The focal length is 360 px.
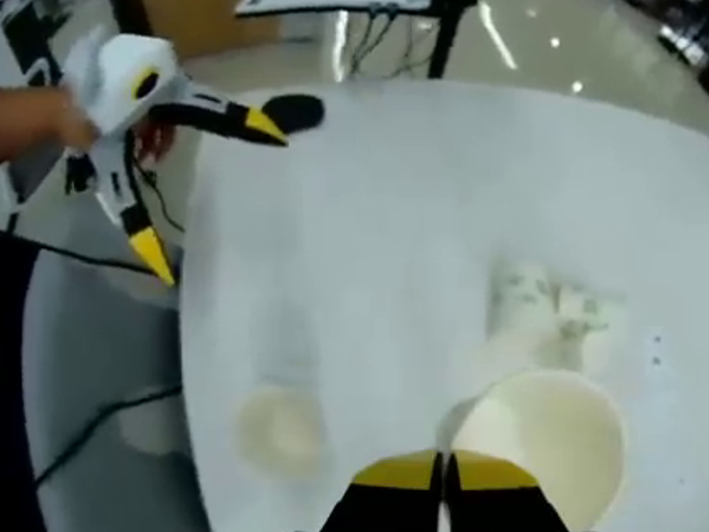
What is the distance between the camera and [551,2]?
7.745 ft

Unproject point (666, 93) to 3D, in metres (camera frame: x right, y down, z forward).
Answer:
(2.567, -1.655, 1.952)

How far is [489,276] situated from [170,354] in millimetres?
387

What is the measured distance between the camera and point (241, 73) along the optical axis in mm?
1607

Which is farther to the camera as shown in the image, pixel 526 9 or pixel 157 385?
pixel 526 9

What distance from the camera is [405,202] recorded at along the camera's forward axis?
0.429 metres

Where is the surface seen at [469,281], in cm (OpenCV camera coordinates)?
(13.0, 1.7, 39.0)

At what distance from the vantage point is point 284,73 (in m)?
1.591

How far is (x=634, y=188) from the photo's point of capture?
46.1 centimetres

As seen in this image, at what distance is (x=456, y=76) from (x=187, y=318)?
6.022ft

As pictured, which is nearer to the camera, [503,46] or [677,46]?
[503,46]

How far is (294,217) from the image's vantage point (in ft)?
1.376

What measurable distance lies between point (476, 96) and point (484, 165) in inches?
6.01

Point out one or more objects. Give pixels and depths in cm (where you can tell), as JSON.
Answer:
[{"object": "held paper cup", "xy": [541, 448]}, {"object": "white table", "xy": [390, 222], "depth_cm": 41.8}]

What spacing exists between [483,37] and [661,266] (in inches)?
84.71

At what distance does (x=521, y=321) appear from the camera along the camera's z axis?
31.4 centimetres

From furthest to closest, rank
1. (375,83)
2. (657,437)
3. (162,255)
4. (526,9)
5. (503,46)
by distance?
(526,9) → (503,46) → (375,83) → (657,437) → (162,255)

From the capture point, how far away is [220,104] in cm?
28.1
